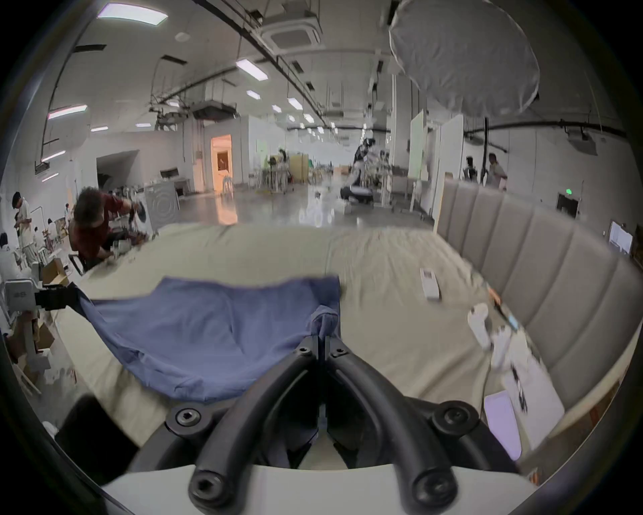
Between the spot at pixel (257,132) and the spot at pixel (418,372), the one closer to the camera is the spot at pixel (418,372).
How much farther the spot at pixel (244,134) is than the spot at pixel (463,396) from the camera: 558 centimeters.
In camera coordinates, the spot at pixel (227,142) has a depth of 596 centimeters.
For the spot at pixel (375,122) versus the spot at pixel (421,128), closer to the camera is the spot at pixel (421,128).
